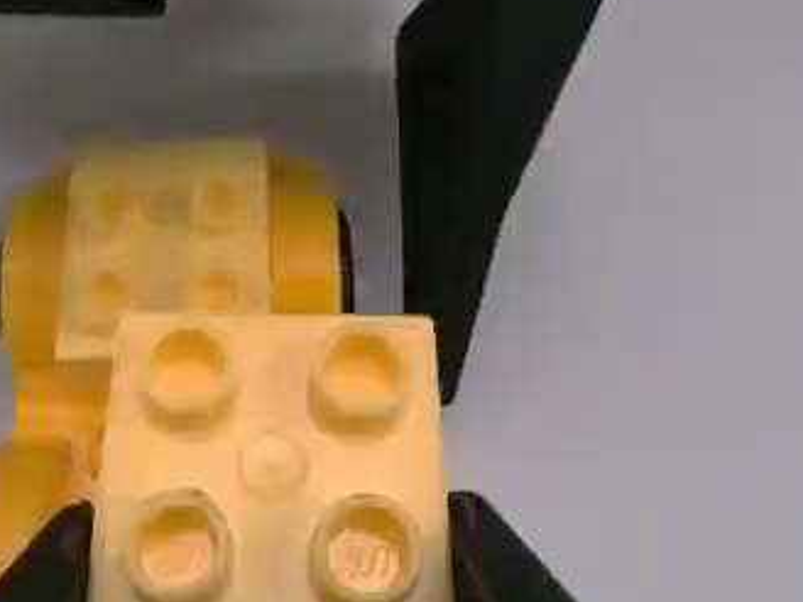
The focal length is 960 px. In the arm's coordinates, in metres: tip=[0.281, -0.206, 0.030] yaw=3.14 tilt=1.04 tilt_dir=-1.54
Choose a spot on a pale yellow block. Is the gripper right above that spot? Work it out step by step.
Pale yellow block: pixel (272, 466)
Spot straight below the gripper: (273, 551)
Offset right in the picture ≈ 0.001 m
Offset up in the picture ≈ 0.005 m
Picture right, in the arm's axes = (cos(yaw), sin(yaw)) = (cos(3.14), sin(3.14)) = (-1.000, 0.002)
Picture up, in the arm's axes = (-sin(yaw), cos(yaw)) = (-0.002, -1.000)
Move = offset right × picture right + offset up × picture up = 0.001 × (-1.000, 0.002) + 0.005 × (-0.002, -1.000) = (-0.001, -0.005) m
New position = tip + move = (0.281, -0.206) + (-0.001, -0.005) = (0.280, -0.211) m
Length of the move = √((-0.001)² + (-0.005)²) = 0.005 m
Lined up (within 0.02 m)? 0.005 < 0.02, so yes
